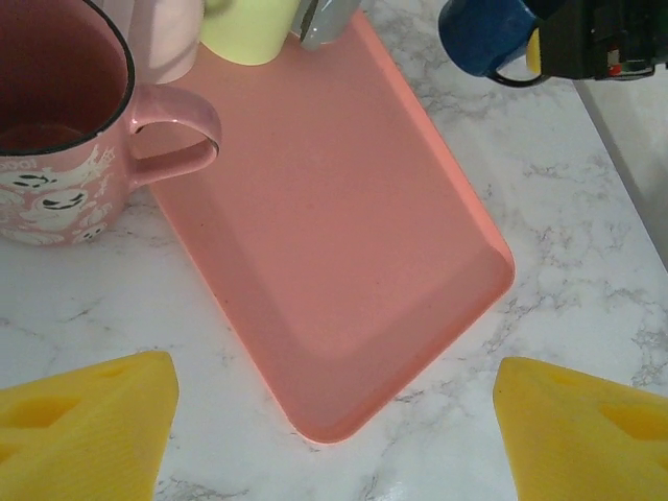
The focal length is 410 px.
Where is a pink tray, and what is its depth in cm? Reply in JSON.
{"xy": [344, 261], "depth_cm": 32.6}
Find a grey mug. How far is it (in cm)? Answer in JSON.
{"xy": [329, 16], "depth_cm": 34.5}
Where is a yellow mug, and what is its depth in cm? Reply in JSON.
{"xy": [245, 25], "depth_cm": 30.5}
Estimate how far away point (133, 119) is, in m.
0.178
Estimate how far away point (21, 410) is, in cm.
6.9
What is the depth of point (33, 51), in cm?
19.2
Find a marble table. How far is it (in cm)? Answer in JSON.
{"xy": [585, 230], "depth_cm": 48.9}
